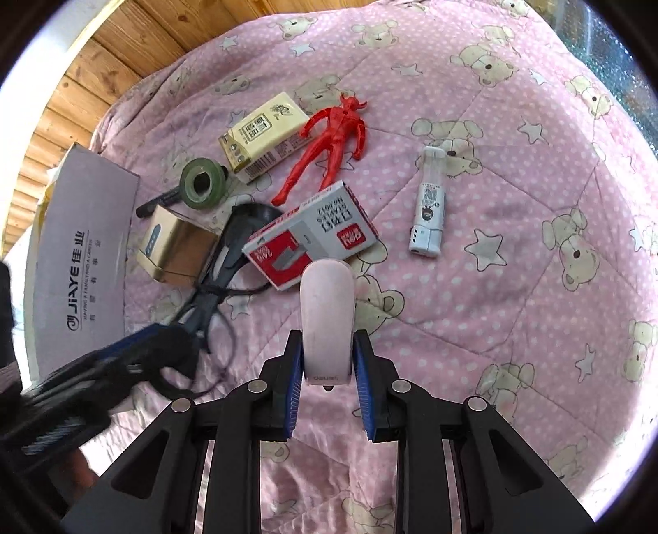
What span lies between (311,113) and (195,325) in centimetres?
20.0

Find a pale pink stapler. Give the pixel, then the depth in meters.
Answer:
[327, 325], 0.106 meters

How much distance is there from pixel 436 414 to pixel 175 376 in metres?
0.22

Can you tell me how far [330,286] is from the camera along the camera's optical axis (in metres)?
0.11

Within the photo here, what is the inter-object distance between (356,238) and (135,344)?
0.14 metres

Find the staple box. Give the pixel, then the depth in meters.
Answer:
(311, 236), 0.150 meters

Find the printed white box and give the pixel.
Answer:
(89, 255)

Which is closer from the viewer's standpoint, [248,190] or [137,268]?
[248,190]

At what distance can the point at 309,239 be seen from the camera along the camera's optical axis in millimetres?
150

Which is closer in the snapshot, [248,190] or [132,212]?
[248,190]

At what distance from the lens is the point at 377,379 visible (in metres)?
0.09

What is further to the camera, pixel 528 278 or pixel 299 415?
pixel 299 415

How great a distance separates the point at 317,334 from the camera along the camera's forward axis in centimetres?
10.6

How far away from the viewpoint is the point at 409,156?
0.16 meters

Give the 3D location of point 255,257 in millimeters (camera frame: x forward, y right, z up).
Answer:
(152, -43, 9)

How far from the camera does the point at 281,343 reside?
0.549 feet

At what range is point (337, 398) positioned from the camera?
5.94 inches

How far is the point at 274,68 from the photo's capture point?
0.22 m

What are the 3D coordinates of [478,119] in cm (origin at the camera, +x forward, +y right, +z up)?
(15.0, 12.4, 12.4)

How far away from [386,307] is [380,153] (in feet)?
0.36
